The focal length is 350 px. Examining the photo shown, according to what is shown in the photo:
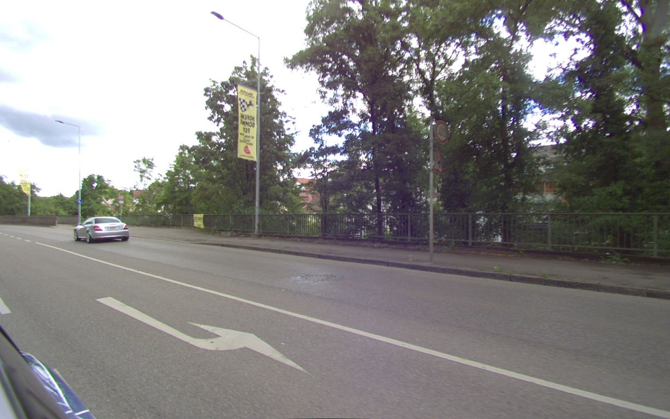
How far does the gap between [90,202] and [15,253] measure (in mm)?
42833

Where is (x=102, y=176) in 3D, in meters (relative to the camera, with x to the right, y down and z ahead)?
(-34.37, -4.65, 52.55)

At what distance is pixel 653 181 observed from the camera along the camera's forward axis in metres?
11.1

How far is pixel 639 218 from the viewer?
8.92 metres

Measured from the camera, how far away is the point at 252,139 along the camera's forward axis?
18292mm

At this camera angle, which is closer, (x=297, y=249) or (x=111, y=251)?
(x=297, y=249)

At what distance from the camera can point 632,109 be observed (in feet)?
34.5

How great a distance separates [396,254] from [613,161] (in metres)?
7.44

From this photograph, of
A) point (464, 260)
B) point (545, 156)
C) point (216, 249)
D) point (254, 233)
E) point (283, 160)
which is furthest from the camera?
point (283, 160)

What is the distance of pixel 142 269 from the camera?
9467mm

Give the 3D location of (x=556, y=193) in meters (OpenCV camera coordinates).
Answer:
(8.77, -0.55, 13.46)

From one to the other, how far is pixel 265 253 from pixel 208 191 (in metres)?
17.7

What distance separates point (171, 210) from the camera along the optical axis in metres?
32.3

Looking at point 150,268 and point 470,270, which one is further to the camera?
point 150,268

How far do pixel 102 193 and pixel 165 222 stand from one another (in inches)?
1111

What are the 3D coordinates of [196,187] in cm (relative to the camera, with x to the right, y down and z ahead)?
(-1354, -204, 3545)

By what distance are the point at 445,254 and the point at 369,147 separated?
14.8 ft

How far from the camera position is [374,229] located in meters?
14.3

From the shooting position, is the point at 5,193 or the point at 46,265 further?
the point at 5,193

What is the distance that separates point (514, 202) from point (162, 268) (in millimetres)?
10813

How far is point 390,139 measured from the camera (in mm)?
12986

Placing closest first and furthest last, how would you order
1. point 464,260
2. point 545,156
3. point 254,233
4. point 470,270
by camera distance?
point 470,270 < point 464,260 < point 545,156 < point 254,233

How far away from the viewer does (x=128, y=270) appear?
9277 mm
